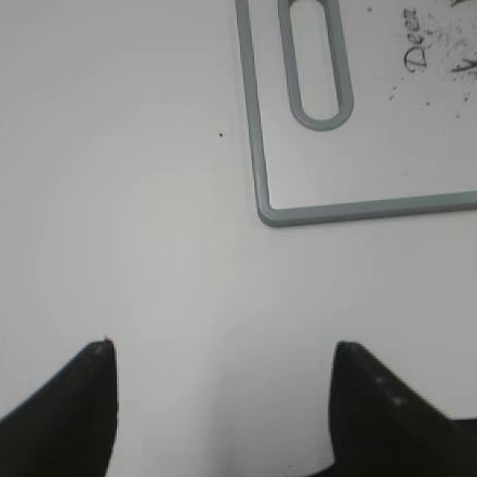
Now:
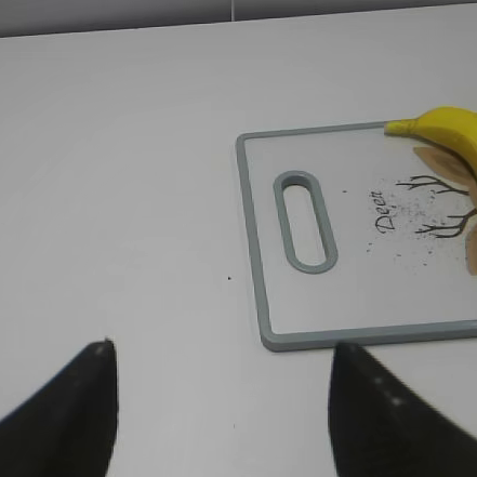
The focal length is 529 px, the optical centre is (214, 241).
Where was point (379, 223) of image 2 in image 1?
[408, 57]
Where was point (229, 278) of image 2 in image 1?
[221, 135]
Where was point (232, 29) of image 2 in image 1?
out of view
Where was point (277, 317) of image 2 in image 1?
[277, 189]
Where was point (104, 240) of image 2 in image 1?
[65, 82]
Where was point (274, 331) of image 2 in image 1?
[272, 206]
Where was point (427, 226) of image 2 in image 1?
[468, 62]
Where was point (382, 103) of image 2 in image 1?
out of view
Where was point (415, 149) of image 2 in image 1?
out of view
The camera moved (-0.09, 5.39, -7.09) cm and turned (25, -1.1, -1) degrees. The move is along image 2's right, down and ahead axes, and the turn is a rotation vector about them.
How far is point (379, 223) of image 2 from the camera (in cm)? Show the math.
Match in image 1: (408, 57)
Lens distortion: small
Without the rotation = (408, 57) rotated by (-25, 1.1, 1) degrees = (411, 298)
Shift in y = 298 - 223 = 75 px
Pixels from centre = 298 - 241 = 57 px
Depth = (focal length × move down - pixels from centre × move ahead) / shift = (529 × 5.39 - 57 × (-7.09)) / 75 = (2851.31 - (-404.13)) / 75 = 3255.44 / 75 = 43.4 cm
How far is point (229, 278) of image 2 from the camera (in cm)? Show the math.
Match in image 1: (221, 135)
Lens distortion: small
Without the rotation = (221, 135) rotated by (-25, 1.1, 1) degrees = (231, 370)
Shift in y = 370 - 278 = 92 px
Pixels from centre = 370 - 241 = 129 px
Depth = (focal length × move down - pixels from centre × move ahead) / shift = (529 × 5.39 - 129 × (-7.09)) / 92 = (2851.31 - (-914.61)) / 92 = 3765.92 / 92 = 40.9 cm
